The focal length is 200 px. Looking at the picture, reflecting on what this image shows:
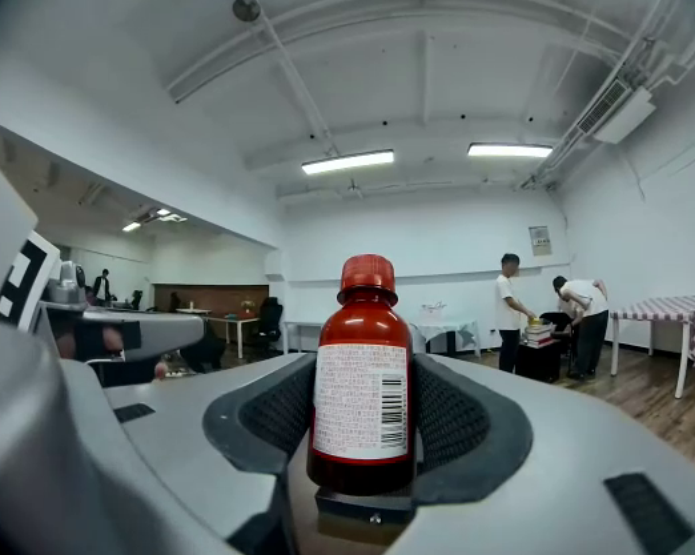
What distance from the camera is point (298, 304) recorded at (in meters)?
4.350

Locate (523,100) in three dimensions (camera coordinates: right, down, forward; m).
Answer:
(2.387, -2.377, 1.537)

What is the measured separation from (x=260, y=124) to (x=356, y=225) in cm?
253.3

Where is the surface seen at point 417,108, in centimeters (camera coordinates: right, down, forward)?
(93.5, -231.8, 212.9)

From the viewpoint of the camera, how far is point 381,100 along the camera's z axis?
2068mm

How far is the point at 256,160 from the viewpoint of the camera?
3.152 metres

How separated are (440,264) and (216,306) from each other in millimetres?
5662

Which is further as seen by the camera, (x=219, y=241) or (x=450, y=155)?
(x=219, y=241)

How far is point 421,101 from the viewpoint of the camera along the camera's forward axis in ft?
6.595

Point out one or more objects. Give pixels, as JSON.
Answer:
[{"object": "bottle", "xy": [361, 390]}]

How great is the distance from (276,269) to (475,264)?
407.3 centimetres

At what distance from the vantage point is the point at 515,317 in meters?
1.944

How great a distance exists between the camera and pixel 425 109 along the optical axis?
2.059 metres

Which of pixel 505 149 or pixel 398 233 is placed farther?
pixel 398 233

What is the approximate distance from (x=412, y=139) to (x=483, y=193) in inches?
77.73

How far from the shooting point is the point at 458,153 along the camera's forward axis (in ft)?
9.232

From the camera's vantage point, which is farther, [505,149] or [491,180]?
[491,180]

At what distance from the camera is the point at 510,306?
6.384ft
